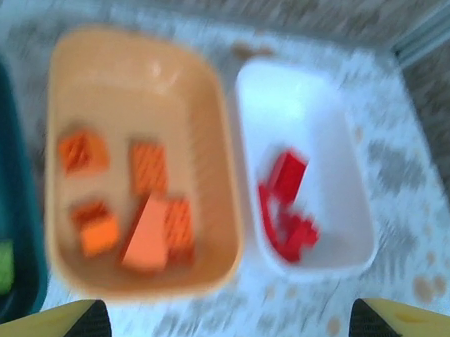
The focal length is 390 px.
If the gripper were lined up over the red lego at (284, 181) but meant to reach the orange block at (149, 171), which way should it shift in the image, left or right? left
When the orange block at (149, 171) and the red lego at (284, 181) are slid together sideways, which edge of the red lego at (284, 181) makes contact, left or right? left
